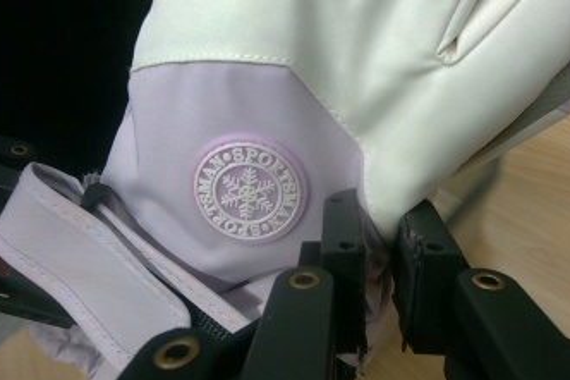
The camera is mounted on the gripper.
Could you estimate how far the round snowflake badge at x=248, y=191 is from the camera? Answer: 9.4 cm
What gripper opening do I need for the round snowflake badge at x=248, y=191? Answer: 2.7 cm
